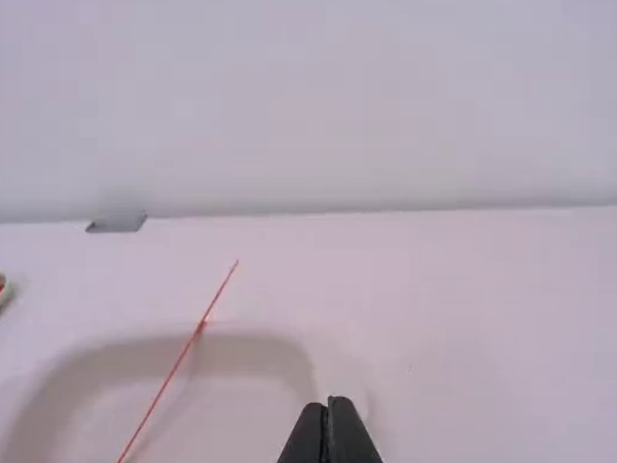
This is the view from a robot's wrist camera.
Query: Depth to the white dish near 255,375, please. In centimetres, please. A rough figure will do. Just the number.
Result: 34
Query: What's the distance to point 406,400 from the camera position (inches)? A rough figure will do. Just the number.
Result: 13
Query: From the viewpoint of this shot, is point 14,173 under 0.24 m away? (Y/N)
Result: N.
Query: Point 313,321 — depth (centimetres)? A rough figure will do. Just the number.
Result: 40
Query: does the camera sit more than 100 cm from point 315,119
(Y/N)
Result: N.
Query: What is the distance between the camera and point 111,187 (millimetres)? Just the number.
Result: 587
